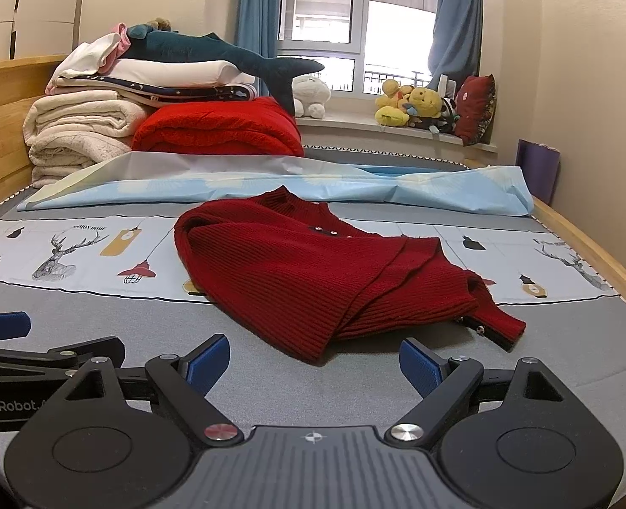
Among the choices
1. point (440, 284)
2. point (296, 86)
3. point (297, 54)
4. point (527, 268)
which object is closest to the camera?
point (440, 284)

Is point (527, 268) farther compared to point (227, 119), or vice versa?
point (227, 119)

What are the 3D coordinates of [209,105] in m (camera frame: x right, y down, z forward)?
(-0.334, -0.485, 0.907)

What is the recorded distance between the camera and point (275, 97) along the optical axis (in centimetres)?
106.7

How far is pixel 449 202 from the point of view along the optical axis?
0.842 m

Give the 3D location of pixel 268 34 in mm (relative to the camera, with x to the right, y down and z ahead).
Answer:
(-292, -1439, 1683)

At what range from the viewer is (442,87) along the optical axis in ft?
5.377

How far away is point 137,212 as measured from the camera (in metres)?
0.734

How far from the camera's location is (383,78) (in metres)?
2.065

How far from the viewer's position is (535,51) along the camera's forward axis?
1.078 meters

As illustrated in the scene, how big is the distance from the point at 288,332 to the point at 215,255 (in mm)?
193

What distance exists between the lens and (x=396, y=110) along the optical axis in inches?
53.56

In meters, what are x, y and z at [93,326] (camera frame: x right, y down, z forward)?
(-0.321, 0.101, 0.373)

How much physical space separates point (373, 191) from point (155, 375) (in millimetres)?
822

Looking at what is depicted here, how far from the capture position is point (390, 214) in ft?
2.549

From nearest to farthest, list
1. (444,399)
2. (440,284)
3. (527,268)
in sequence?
1. (444,399)
2. (440,284)
3. (527,268)

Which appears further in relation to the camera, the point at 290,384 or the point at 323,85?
the point at 323,85

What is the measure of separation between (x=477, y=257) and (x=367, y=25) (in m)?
2.118

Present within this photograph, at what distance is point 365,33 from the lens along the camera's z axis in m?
1.897

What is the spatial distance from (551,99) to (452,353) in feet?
4.963

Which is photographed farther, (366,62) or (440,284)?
(366,62)

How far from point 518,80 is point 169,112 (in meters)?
1.588

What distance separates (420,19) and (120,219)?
241.1 centimetres
